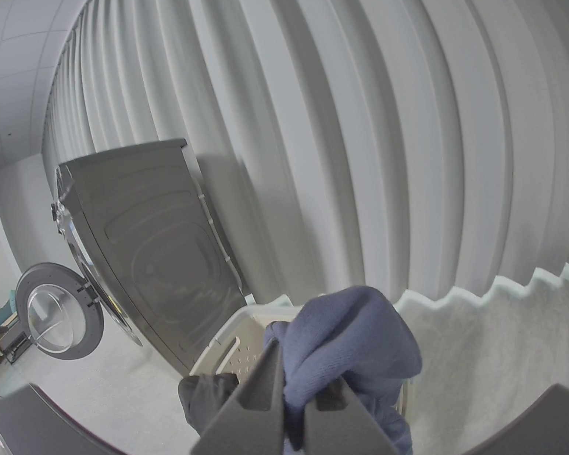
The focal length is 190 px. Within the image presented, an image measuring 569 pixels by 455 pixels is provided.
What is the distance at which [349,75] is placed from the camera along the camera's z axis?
0.451 m

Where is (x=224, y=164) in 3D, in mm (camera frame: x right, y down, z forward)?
(-245, -258, 740)

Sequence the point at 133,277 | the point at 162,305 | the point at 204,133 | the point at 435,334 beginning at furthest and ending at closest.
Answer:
1. the point at 204,133
2. the point at 435,334
3. the point at 162,305
4. the point at 133,277

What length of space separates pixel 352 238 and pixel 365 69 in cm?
55.3

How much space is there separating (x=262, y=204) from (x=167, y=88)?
0.724 m

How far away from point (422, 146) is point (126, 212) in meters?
0.842

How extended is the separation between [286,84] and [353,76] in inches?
8.15

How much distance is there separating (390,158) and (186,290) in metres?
0.735

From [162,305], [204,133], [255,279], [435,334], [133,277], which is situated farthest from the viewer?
[255,279]

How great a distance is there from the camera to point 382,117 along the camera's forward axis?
1.533ft

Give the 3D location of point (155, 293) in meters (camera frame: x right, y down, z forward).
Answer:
(-0.351, 0.175, 0.442)

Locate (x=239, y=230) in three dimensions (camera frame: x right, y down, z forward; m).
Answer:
(-0.190, 0.014, 0.804)

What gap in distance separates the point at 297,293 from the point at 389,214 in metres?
0.522

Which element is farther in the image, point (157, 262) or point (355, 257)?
point (355, 257)

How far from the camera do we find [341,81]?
1.572 ft

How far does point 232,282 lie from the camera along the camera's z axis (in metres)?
0.716

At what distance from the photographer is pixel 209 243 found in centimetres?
64.8

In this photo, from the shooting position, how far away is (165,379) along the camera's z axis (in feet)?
2.046

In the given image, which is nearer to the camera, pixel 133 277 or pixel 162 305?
pixel 133 277

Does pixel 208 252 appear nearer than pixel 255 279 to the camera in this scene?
Yes

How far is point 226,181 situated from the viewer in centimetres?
75.4

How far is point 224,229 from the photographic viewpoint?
778mm

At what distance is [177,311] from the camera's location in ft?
1.605
